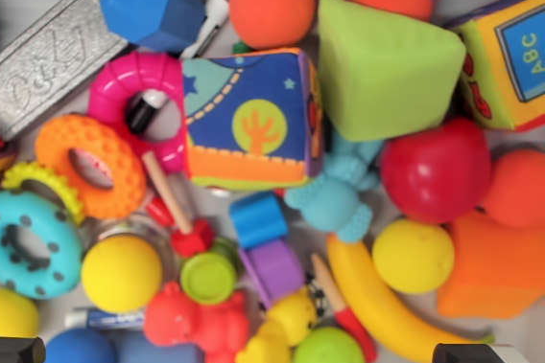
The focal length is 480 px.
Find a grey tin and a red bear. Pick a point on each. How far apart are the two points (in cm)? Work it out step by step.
Grey tin: pixel (41, 63), depth ≈ 36.6 cm
Red bear: pixel (195, 325), depth ≈ 40.5 cm
Gap across the image ≈ 23.3 cm
Depth gap = 40.5 − 36.6 = 3.9 cm
Straight-line distance = √(gap across the image² + depth gap²) = √(23.3² + 3.9²) = 23.6 cm
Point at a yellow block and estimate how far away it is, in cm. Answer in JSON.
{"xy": [507, 61], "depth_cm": 31.6}
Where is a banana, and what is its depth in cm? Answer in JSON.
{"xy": [382, 306], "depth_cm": 41.0}
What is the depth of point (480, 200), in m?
0.37
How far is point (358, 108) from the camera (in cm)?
32.5
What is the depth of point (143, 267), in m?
0.39
